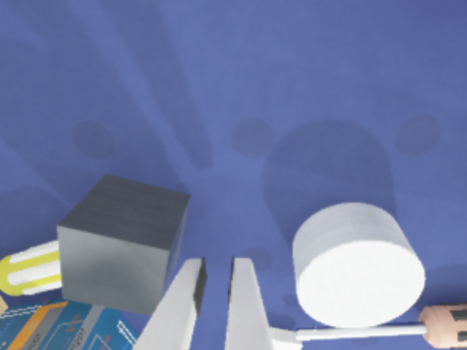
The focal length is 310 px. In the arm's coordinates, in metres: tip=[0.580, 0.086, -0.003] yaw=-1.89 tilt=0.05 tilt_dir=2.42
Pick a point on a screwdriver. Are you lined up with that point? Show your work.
Screwdriver: pixel (8, 276)
Spot straight below the gripper: (226, 228)
Error right in the picture ≈ -0.086 m
Error up in the picture ≈ -0.011 m
Picture right, in the arm's axes = (cos(yaw), sin(yaw)) = (cos(-1.89), sin(-1.89)) = (-0.314, -0.949)
Picture up, in the arm's axes = (-sin(yaw), cos(yaw)) = (0.949, -0.314)
Move = error right × picture right + error up × picture up = -0.086 × (-0.314, -0.949) + (-0.011) × (0.949, -0.314) = (0.017, 0.085) m
New position = tip + move = (0.580, 0.086) + (0.017, 0.085) = (0.597, 0.171) m
Length of the move = √(0.017² + 0.085²) = 0.087 m
Lined up (within 0.02 m)? 0.087 ≥ 0.02, so no
